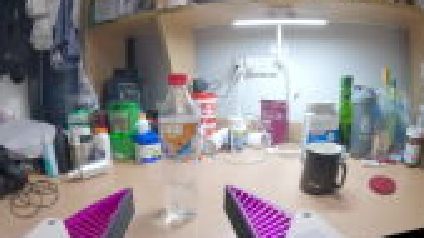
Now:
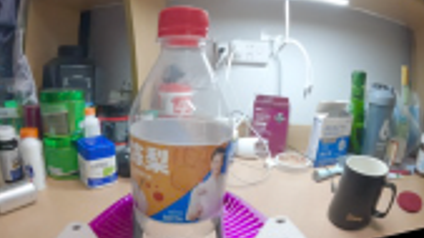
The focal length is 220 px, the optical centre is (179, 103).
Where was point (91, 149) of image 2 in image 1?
[144, 138]
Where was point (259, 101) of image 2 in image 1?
[263, 104]
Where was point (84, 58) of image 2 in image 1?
[134, 78]
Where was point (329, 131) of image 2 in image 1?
[317, 126]
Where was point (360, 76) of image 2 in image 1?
[346, 80]
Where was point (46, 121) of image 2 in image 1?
[113, 123]
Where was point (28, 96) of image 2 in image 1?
[93, 106]
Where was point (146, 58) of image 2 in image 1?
hidden
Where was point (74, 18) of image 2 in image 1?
[121, 44]
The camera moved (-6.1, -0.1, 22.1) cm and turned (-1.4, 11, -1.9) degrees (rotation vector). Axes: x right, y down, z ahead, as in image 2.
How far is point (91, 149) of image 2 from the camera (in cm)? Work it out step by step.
Same point in image 1: (144, 138)
Lens distortion: too large to triangulate
Estimated depth ≈ 35.7 cm
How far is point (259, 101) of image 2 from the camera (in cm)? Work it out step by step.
Same point in image 1: (263, 104)
Lens distortion: too large to triangulate
Estimated depth ≈ 56.6 cm
